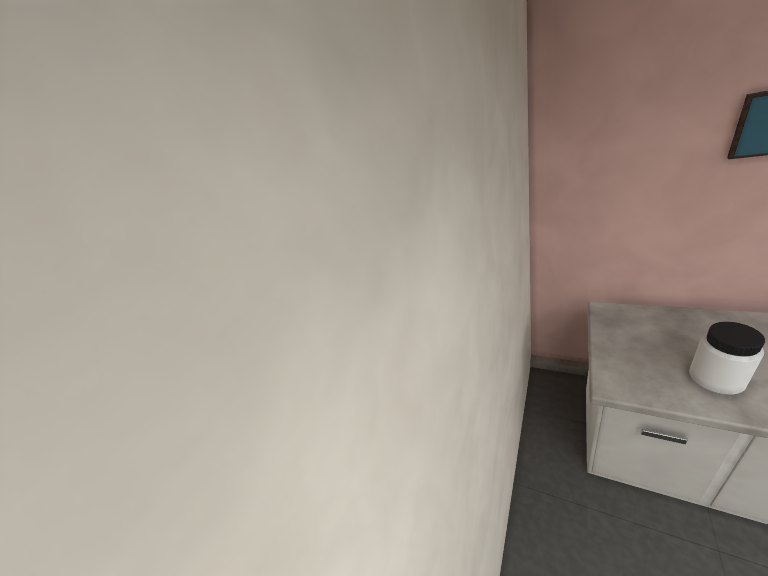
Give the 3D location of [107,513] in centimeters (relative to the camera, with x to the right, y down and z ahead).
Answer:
(-17.7, 14.4, 20.3)

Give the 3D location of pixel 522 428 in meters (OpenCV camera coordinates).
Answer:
(1.104, 1.120, 2.530)

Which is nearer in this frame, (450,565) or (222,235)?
(222,235)

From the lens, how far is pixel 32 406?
0.17 metres

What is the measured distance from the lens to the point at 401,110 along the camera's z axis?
51.8cm

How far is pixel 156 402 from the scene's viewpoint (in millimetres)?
225

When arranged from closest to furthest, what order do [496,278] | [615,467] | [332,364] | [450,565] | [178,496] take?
[178,496], [332,364], [450,565], [496,278], [615,467]

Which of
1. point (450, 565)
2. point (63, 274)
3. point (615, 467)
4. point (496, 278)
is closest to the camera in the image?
point (63, 274)

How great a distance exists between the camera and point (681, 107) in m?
1.60

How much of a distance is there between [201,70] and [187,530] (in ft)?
1.16

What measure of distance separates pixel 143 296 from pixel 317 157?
0.733ft

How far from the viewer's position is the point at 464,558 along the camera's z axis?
3.495 feet

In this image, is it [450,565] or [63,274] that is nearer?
[63,274]

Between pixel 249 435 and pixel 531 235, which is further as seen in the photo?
pixel 531 235

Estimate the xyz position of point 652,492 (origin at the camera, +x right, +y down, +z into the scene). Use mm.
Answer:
(1689, 1286, 1996)

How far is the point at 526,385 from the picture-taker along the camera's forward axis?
2.74m

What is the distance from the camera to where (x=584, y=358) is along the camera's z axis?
2.75 meters

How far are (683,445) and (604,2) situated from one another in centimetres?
225.1

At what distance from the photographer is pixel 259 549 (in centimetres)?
31.1

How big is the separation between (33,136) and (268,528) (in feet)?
1.19

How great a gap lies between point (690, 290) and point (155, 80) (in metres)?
2.86

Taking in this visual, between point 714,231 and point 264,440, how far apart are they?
101.94 inches

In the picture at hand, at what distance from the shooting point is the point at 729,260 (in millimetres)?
1891
